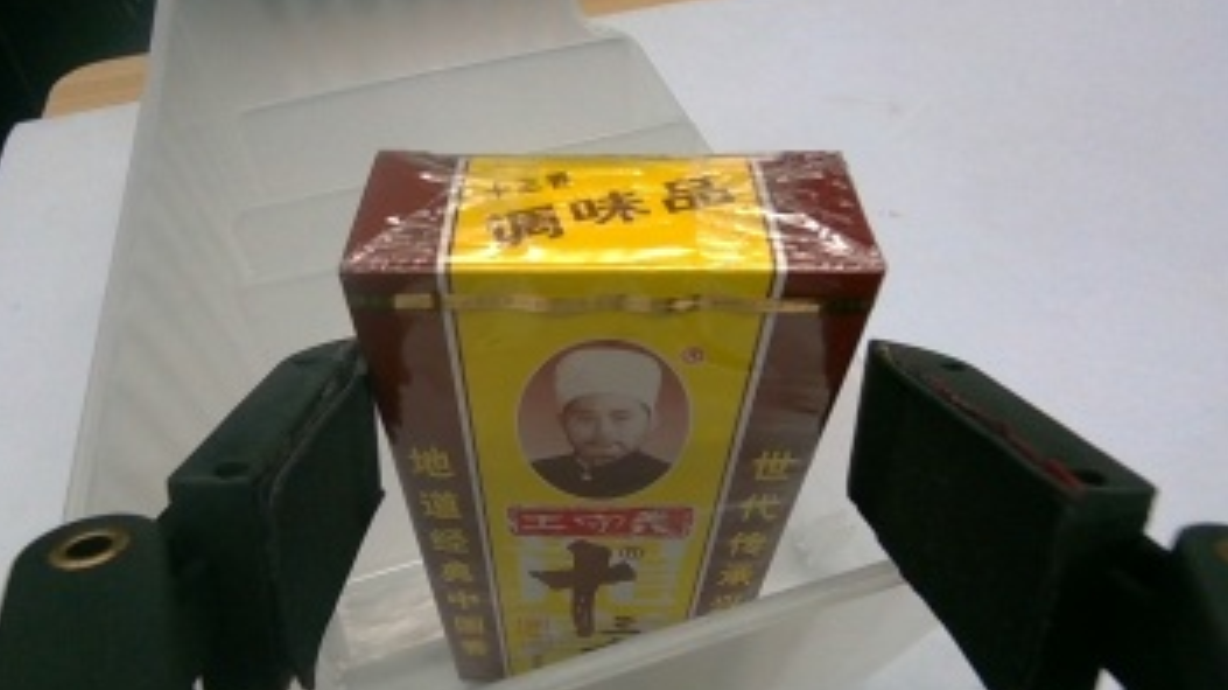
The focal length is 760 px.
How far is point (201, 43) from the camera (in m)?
0.221
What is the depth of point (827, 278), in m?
0.077
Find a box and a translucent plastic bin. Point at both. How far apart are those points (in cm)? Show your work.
Box: at (610, 302), depth ≈ 8.0 cm
Translucent plastic bin: at (348, 43), depth ≈ 25.4 cm
Difference in the image plane ≈ 12.1 cm
Depth difference = 25.4 - 8.0 = 17.4 cm
Straight-line distance = √(difference in the image plane² + depth difference²) = √(12.1² + 17.4²) = 21.2 cm
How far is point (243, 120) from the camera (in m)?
0.226
